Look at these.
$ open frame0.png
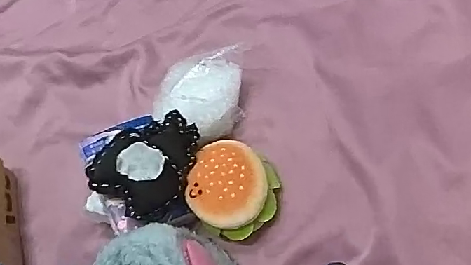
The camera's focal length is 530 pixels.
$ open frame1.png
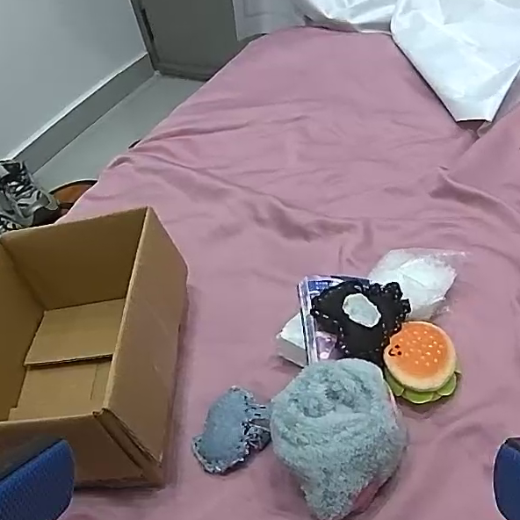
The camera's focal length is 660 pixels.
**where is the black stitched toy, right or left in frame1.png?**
right

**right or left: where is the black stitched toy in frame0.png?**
left

